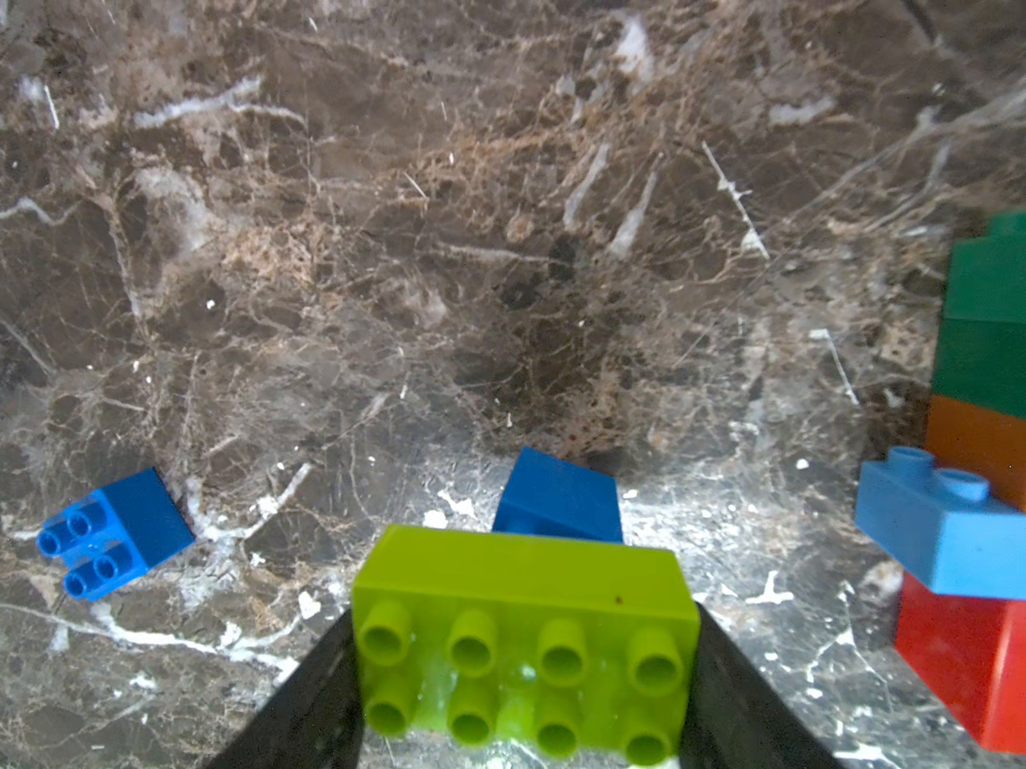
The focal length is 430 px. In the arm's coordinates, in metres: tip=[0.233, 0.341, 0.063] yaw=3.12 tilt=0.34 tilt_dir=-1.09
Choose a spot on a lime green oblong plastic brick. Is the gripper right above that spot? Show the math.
Lime green oblong plastic brick: pixel (524, 599)
Going straight down, the gripper lands at: (524, 628)
Offset right in the picture ≈ 0.003 m
Offset up in the picture ≈ 0.017 m
Picture right, in the arm's axes = (cos(yaw), sin(yaw)) = (cos(3.12), sin(3.12)) = (-1.000, 0.022)
Picture up, in the arm's axes = (-sin(yaw), cos(yaw)) = (-0.022, -1.000)
Move = offset right · picture right + offset up · picture up = 0.003 · (-1.000, 0.022) + 0.017 · (-0.022, -1.000) = (-0.003, -0.017) m
New position = tip + move = (0.233, 0.341) + (-0.003, -0.017) = (0.230, 0.324) m
Distance to move = √((-0.003)² + (-0.017)²) = 0.017 m
Lined up (within 0.02 m)? 0.017 < 0.02, so yes
